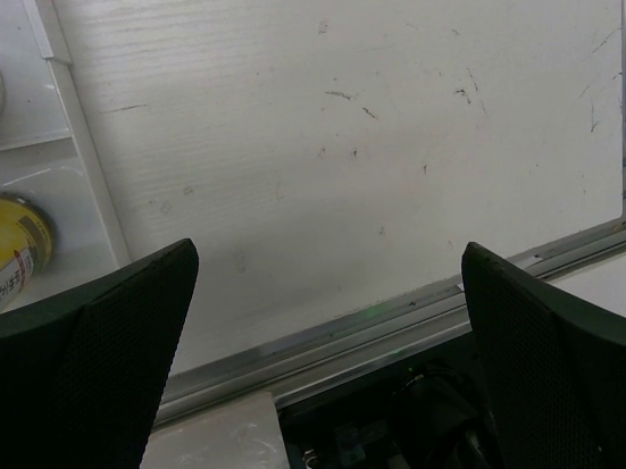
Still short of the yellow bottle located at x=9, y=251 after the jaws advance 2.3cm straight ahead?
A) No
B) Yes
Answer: A)
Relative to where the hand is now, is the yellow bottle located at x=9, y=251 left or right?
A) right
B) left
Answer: B)
